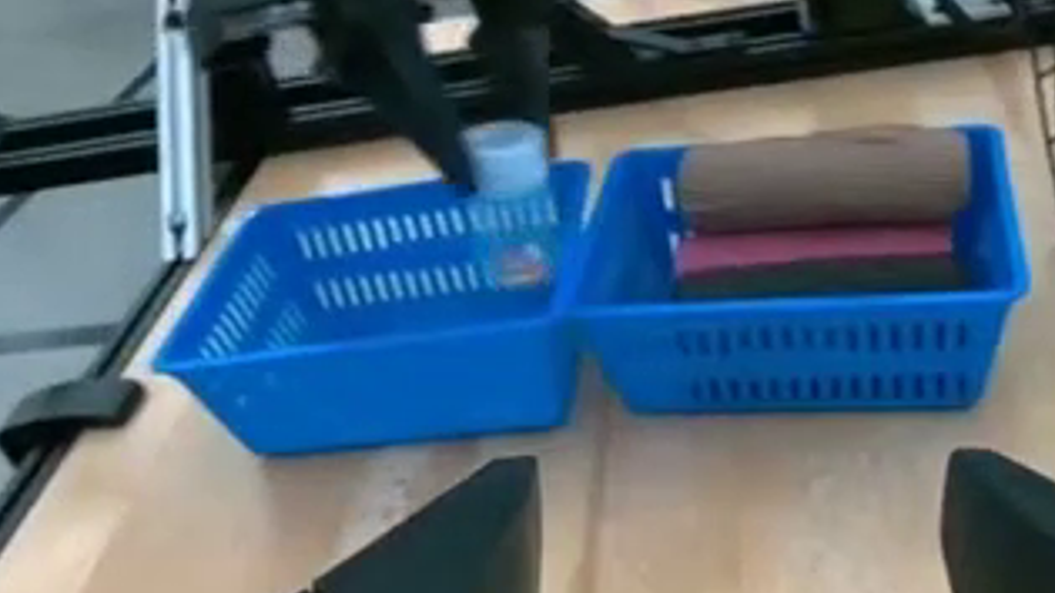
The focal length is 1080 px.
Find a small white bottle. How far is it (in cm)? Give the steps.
Location: (507, 142)
Edges: (471, 209), (550, 199)
Apparent span = sqrt((550 - 471)^2 + (209 - 199)^2) = 80 px
Actual span ≈ 3.2 cm
Distance from the camera = focal length * actual span / apparent span = 1080 * 3.2 / 80 = 43.2 cm
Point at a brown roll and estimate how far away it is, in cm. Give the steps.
Location: (849, 175)
Edges: (677, 186), (968, 172)
Apparent span = sqrt((968 - 677)^2 + (186 - 172)^2) = 291 px
Actual span ≈ 10.7 cm
Distance from the camera = focal length * actual span / apparent span = 1080 * 10.7 / 291 = 39.7 cm
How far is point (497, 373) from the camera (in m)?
0.37
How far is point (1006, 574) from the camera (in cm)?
9.0
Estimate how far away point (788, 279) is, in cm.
38.9
